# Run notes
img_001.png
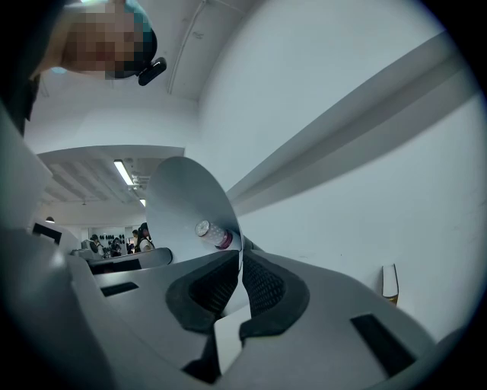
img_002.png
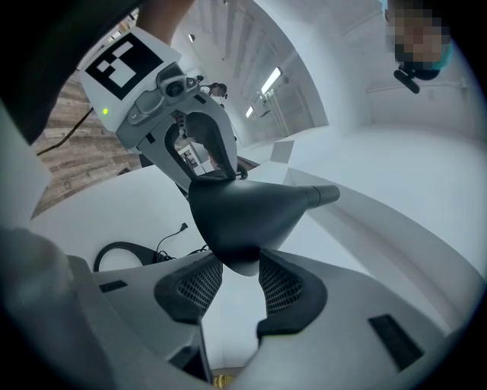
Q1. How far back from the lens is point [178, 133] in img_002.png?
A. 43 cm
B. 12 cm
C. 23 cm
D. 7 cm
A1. B

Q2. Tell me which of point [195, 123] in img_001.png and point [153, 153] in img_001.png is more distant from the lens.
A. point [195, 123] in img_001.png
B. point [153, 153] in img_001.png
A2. A

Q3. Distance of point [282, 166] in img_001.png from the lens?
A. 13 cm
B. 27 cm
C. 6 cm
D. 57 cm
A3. D

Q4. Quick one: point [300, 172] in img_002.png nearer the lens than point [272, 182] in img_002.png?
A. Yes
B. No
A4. A

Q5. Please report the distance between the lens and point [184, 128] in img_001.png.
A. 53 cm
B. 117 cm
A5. B

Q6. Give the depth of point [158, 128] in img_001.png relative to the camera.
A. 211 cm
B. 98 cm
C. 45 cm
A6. B

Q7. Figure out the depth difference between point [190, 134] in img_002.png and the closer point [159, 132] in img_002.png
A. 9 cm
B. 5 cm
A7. B

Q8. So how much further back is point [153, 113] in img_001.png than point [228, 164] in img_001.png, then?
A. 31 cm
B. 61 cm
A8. A

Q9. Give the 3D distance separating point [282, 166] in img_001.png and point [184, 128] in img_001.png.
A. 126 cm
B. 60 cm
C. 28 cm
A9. A

